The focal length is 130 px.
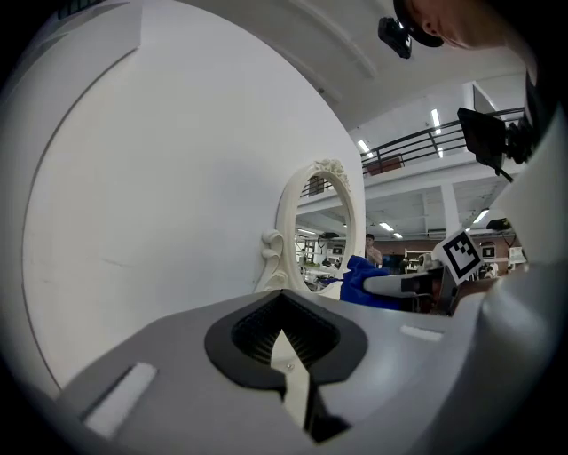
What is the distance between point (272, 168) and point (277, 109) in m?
0.329

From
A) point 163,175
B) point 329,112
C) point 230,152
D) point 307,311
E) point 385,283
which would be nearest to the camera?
point 307,311

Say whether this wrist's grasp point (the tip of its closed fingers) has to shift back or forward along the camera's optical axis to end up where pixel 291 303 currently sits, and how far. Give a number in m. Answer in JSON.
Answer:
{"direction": "back", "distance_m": 0.020}

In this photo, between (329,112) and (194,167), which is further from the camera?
(329,112)

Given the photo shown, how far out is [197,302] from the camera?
0.306m

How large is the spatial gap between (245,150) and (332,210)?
1.724ft

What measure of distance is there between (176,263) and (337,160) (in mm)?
790

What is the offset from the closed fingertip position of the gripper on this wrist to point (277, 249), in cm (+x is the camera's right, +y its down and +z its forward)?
(-1.8, 2.4, 30.9)

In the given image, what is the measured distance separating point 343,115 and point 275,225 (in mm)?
4758

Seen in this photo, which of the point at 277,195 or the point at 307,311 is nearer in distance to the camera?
the point at 307,311

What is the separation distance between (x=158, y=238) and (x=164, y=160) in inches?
8.37

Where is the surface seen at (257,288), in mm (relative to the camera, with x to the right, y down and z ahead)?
(-71, 200, 395)

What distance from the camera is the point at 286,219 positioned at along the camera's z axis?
44.1 cm

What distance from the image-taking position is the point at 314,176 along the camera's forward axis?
1.889 feet

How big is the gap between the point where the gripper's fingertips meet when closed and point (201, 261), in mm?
315

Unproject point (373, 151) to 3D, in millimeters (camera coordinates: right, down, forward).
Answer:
(2313, -1831, 2710)

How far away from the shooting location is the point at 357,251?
698mm

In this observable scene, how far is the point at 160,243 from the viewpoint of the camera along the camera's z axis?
0.890 ft

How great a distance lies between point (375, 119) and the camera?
2.831 metres

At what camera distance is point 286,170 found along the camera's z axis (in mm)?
513

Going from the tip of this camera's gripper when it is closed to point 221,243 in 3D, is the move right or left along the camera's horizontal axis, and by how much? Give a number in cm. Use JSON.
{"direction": "left", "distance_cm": 17.6}

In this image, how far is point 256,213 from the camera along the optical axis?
432 mm

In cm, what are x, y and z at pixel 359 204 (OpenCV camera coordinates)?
(56.6, -14.3, 87.0)

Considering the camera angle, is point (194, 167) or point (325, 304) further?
point (194, 167)

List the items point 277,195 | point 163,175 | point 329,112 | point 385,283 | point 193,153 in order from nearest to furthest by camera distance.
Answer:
point 385,283
point 163,175
point 193,153
point 277,195
point 329,112

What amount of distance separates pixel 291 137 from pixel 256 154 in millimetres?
222

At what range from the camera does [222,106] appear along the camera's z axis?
0.370 meters
